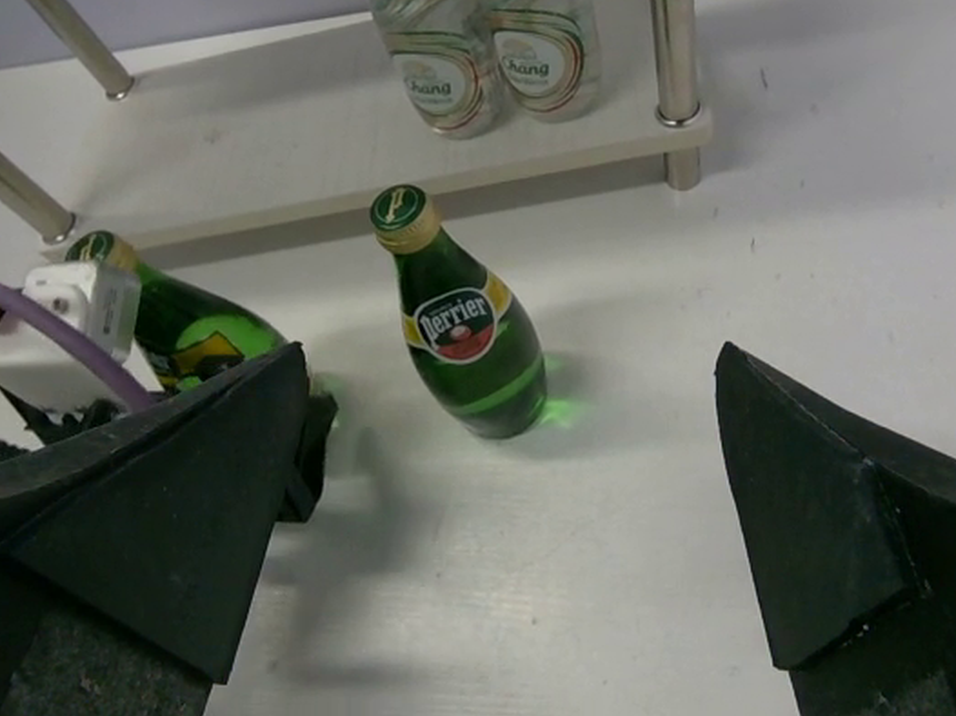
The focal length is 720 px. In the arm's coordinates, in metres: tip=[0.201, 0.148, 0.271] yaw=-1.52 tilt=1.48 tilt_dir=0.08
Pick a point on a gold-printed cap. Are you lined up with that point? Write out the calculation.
Gold-printed cap: at (406, 222)
Spot straight below the gripper: (647, 603)
Offset right in the image ≈ -0.070 m
Offset up in the image ≈ 0.116 m
Image right, in the arm's axes = (cos(yaw), sin(yaw)) = (cos(-1.52), sin(-1.52)) = (0.051, -0.999)
Image up, in the arm's axes = (-sin(yaw), cos(yaw)) = (0.999, 0.051)
Move = offset right × image right + offset up × image up = -0.070 × (0.051, -0.999) + 0.116 × (0.999, 0.051) = (0.112, 0.076) m
Goal = tip + move = (0.201, 0.148) + (0.112, 0.076) = (0.313, 0.224) m
Distance to move = √(0.112² + 0.076²) = 0.135 m
Lined up (within 0.02 m)? 0.135 ≥ 0.02, so no
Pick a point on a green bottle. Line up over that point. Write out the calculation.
Green bottle: at (193, 335)
Spot straight below the gripper: (647, 603)
Offset right in the image ≈ -0.210 m
Offset up in the image ≈ 0.111 m
Image right, in the arm's axes = (cos(yaw), sin(yaw)) = (cos(-1.52), sin(-1.52)) = (0.051, -0.999)
Image up, in the arm's axes = (-sin(yaw), cos(yaw)) = (0.999, 0.051)
Move = offset right × image right + offset up × image up = -0.210 × (0.051, -0.999) + 0.111 × (0.999, 0.051) = (0.100, 0.215) m
Goal = tip + move = (0.201, 0.148) + (0.100, 0.215) = (0.301, 0.363) m
Distance to move = √(0.100² + 0.215²) = 0.237 m
Lined up before the move (within 0.02 m)? 0.237 ≥ 0.02, so no
